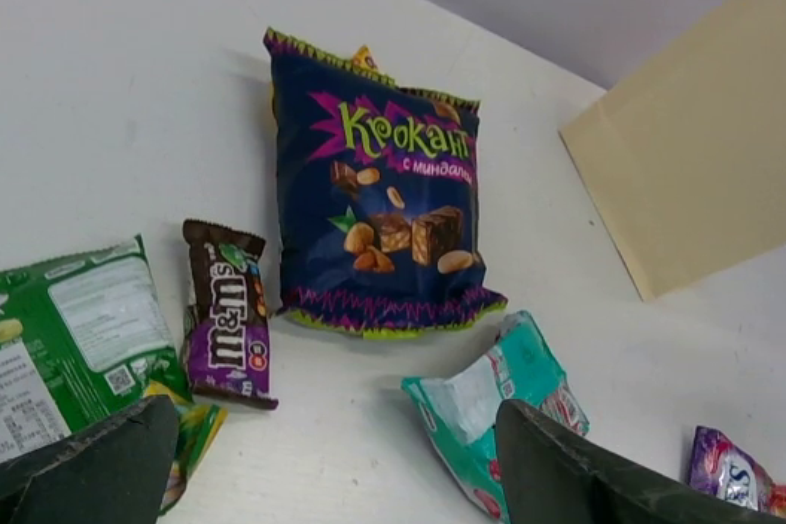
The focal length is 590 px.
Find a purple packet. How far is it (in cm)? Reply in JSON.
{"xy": [227, 325], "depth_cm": 36.5}
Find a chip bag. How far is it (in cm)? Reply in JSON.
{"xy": [375, 157], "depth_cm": 40.9}
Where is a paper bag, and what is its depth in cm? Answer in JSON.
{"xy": [707, 160], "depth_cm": 52.9}
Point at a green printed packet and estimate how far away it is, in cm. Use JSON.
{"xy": [39, 350], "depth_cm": 29.7}
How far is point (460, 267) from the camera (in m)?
0.420
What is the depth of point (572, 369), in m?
0.520
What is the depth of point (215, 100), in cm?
44.7
